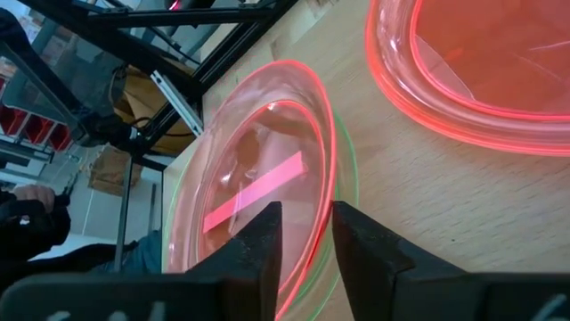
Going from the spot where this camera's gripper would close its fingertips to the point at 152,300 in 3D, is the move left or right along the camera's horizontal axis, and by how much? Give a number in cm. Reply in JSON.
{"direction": "left", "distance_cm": 2.6}

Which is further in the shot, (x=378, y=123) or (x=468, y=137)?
(x=378, y=123)

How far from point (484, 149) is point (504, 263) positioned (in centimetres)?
4.1

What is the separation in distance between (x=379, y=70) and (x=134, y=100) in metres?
1.01

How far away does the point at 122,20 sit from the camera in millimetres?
478

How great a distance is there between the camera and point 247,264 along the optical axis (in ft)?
0.20

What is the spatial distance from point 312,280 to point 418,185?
6.6 cm

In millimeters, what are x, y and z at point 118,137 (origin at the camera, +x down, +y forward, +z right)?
(-60, 693, -398)

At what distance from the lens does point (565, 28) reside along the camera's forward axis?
4.25 inches

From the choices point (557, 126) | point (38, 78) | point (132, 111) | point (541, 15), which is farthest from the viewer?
point (132, 111)

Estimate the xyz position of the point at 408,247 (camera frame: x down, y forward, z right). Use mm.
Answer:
(20, 68, 30)

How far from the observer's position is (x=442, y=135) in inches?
4.78

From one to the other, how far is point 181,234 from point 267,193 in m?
0.09

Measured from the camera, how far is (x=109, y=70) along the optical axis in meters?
1.02

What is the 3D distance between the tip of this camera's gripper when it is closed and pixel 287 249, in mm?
50

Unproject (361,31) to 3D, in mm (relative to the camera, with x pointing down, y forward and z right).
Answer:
(-83, 181, 50)

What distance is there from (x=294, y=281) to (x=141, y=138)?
2.272 feet

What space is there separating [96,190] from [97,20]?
2735mm

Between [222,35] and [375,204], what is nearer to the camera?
[375,204]

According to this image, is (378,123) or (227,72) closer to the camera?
(378,123)

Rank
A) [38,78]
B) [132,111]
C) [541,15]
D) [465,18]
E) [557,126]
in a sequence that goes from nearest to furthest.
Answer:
[557,126]
[541,15]
[465,18]
[38,78]
[132,111]

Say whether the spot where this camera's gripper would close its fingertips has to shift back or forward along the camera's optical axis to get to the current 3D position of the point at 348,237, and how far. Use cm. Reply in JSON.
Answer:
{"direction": "back", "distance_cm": 2.5}

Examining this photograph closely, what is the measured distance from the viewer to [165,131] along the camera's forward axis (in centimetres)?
70.5

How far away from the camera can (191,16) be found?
49.1 centimetres

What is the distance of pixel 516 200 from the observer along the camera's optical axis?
9.7 centimetres

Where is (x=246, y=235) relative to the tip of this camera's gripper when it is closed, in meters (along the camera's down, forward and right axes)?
(0.001, -0.034, -0.020)

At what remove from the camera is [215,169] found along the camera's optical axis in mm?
222
